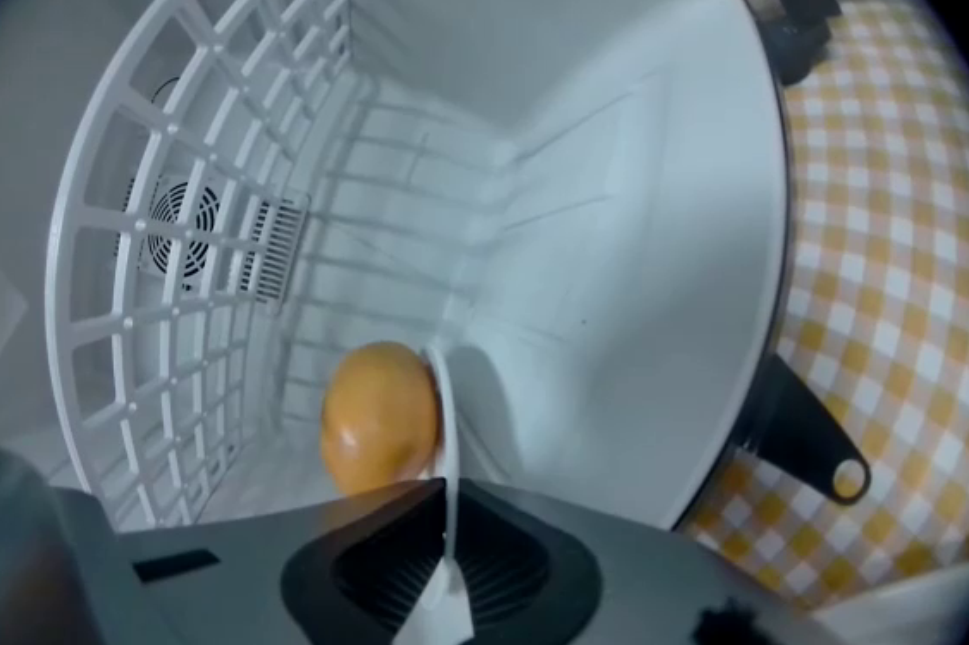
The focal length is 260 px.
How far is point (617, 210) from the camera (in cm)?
9.0
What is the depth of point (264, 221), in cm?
14.1
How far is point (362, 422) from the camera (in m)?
0.097
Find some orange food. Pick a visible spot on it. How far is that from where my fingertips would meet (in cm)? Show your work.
Where the fingertips would meet: pixel (434, 468), depth ≈ 10.7 cm
Orange food: pixel (377, 413), depth ≈ 9.8 cm
Ahead = object depth − fingertip depth = 9.8 − 10.7 = -0.9 cm
Right of the fingertips ≈ -2.2 cm
Down from the fingertips ≈ -2.7 cm
Straight-line distance = √(ahead² + right² + down²) = √((-0.9)² + (-2.2)² + (-2.7)²) = 3.6 cm
